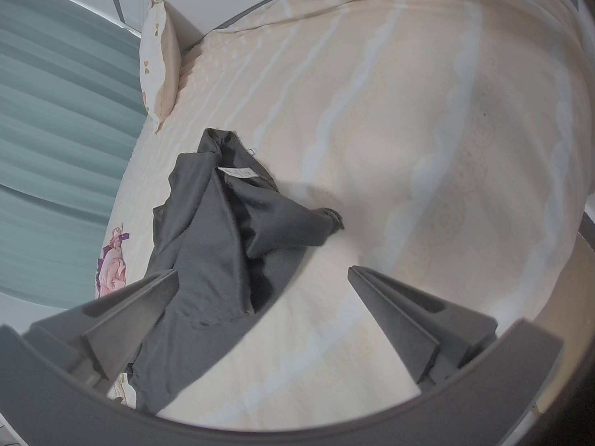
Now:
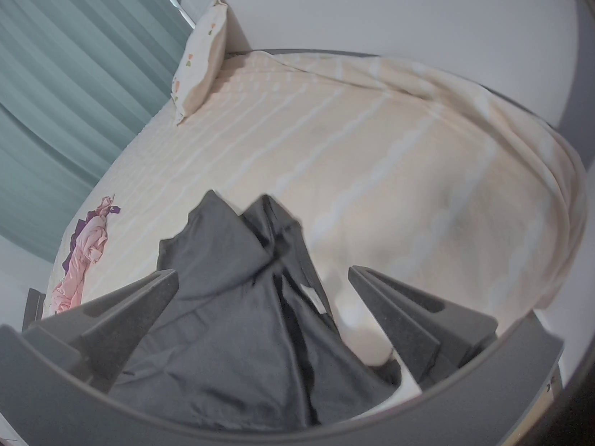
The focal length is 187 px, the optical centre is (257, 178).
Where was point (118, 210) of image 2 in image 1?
[127, 236]
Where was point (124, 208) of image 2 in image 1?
[132, 231]
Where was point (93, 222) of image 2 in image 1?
[109, 256]
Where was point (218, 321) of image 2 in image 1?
[231, 316]
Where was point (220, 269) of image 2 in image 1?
[215, 254]
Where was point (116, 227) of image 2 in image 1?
[130, 251]
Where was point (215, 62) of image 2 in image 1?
[172, 60]
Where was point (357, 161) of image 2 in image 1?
[331, 77]
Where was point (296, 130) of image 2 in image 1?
[261, 81]
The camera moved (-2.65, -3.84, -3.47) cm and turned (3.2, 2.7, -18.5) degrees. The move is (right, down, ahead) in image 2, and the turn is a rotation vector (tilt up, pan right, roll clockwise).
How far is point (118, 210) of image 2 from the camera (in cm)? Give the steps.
Match in image 1: (127, 236)
Lens distortion: too large to triangulate
Depth by eye ≈ 51.0 cm
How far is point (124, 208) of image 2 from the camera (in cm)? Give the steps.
Match in image 1: (132, 231)
Lens distortion: too large to triangulate
Depth by eye ≈ 49.7 cm
